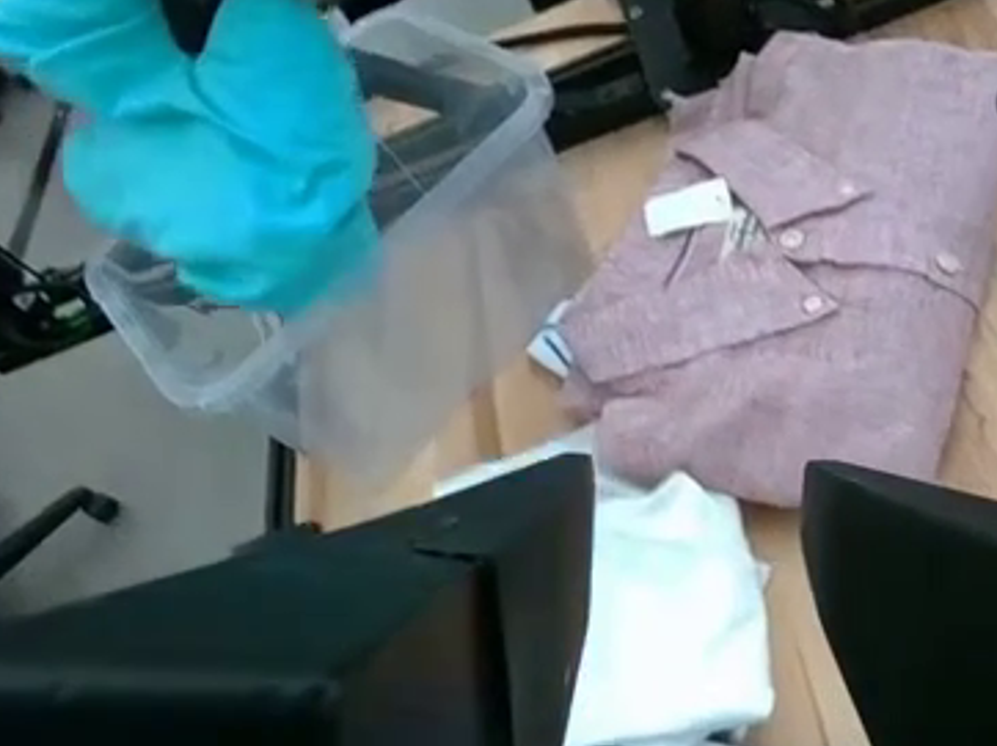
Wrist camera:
Sliding the paper tag at pixel <698, 205> straight sideways out of the frame, which way is the longer trip, right or left? -> Left.
To centre the turquoise cloth at pixel <218, 147> in the shot, which way should the camera pan, left or right? -> Left.
Does the turquoise cloth at pixel <218, 147> come before or after the image centre in a left-to-right scan? -> Before.
